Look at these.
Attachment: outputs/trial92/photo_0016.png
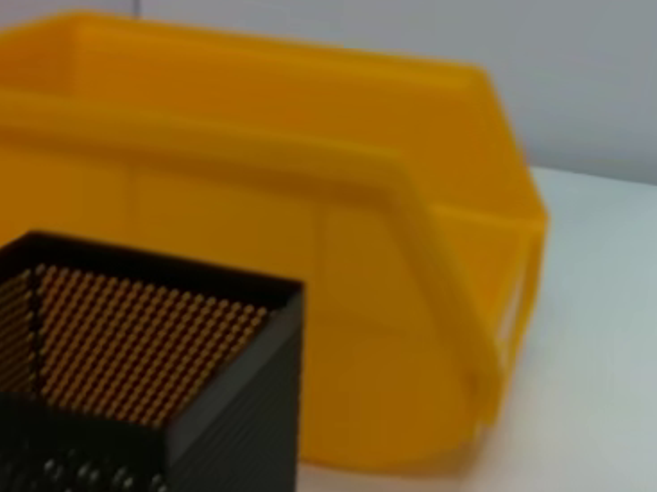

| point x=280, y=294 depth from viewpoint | 25.0 centimeters |
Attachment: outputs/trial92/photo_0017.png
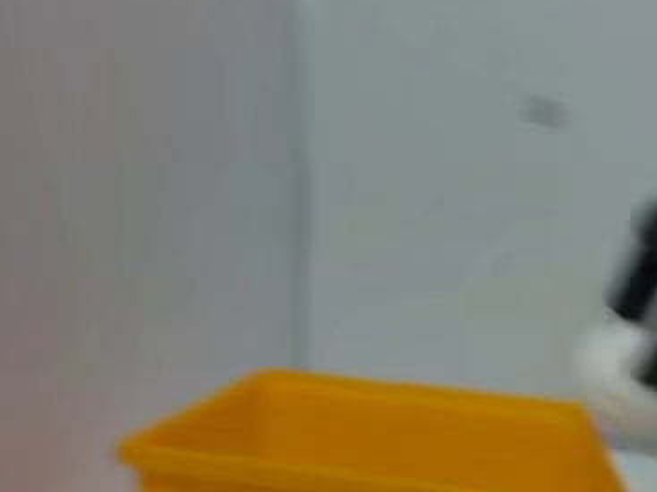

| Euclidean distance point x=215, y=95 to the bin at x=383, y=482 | 39.8 centimeters |
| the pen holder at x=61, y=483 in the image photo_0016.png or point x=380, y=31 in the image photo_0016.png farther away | Point x=380, y=31 in the image photo_0016.png |
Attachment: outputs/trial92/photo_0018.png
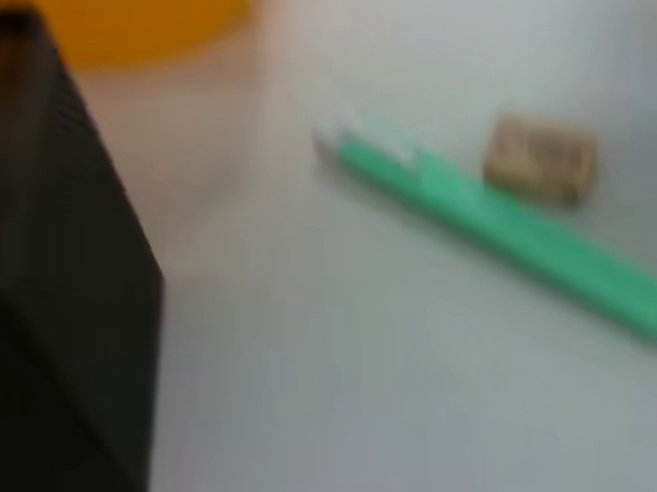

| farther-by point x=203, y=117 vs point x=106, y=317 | 10.2 centimeters |
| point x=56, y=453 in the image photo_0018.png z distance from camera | 27.1 centimeters |
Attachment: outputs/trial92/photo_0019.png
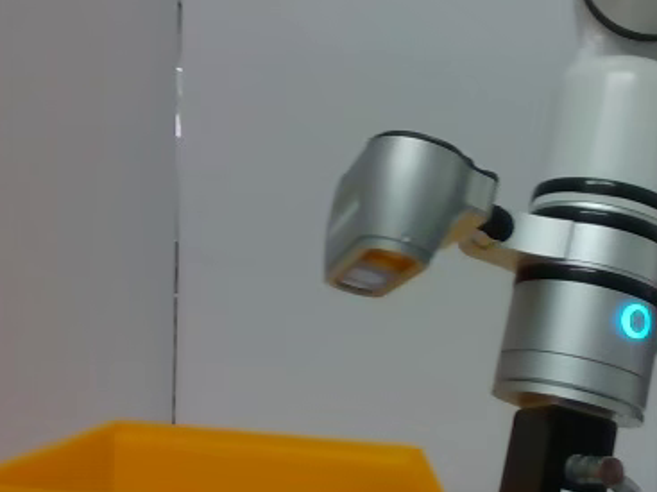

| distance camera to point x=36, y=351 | 75.0 centimeters |
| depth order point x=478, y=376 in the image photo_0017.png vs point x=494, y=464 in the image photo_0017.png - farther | Point x=478, y=376 in the image photo_0017.png |
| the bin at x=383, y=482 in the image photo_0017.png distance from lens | 44.1 centimeters |
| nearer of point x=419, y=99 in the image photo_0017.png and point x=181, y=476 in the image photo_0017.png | Point x=181, y=476 in the image photo_0017.png |
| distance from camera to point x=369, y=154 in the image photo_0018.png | 34.4 centimeters |
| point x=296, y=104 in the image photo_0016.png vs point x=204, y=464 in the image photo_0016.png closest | Point x=204, y=464 in the image photo_0016.png |
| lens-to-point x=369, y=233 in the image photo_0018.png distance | 33.9 centimeters |
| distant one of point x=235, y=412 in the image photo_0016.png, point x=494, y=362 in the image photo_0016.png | Point x=494, y=362 in the image photo_0016.png |
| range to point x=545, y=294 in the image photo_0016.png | 52.2 centimeters |
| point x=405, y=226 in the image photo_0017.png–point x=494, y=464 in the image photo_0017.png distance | 35.3 centimeters |
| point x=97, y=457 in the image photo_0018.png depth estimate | 27.3 centimeters |
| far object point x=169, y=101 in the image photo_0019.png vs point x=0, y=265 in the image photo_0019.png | Point x=169, y=101 in the image photo_0019.png |
